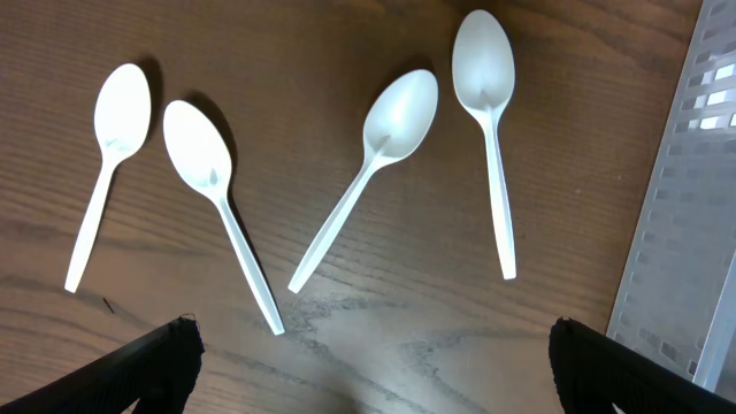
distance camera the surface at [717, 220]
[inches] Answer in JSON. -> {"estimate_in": 7.1}
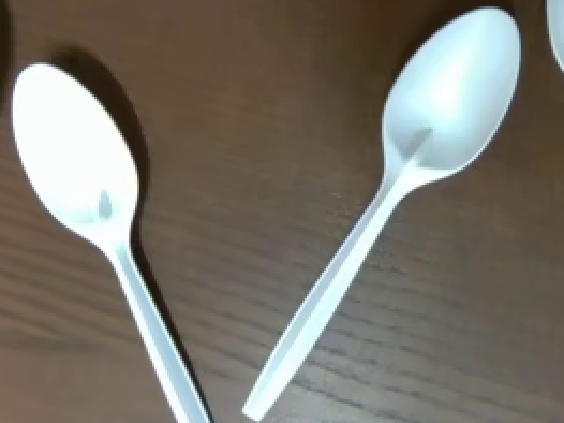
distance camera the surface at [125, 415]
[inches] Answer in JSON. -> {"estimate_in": 10.7}
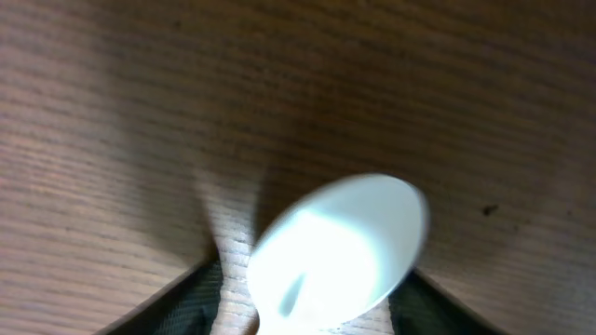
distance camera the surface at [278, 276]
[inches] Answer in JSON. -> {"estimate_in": 3.3}
